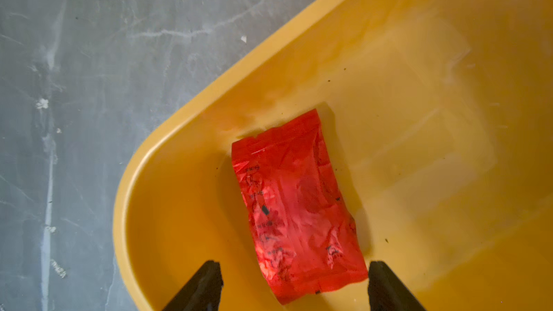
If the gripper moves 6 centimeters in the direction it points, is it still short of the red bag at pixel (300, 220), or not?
no
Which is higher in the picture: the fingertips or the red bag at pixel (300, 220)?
the red bag at pixel (300, 220)
